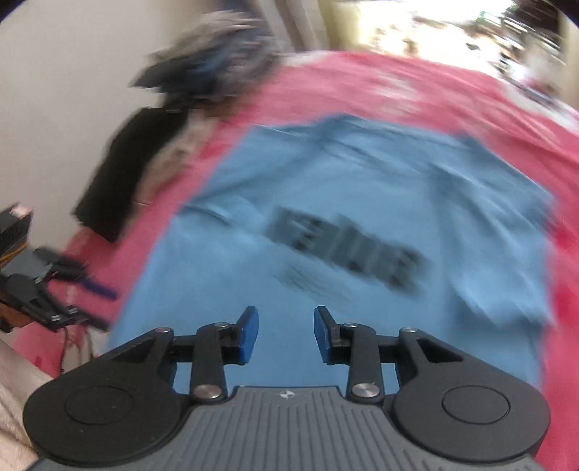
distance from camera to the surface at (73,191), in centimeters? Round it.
Around 94 cm
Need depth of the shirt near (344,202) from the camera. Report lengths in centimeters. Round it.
Around 30 cm
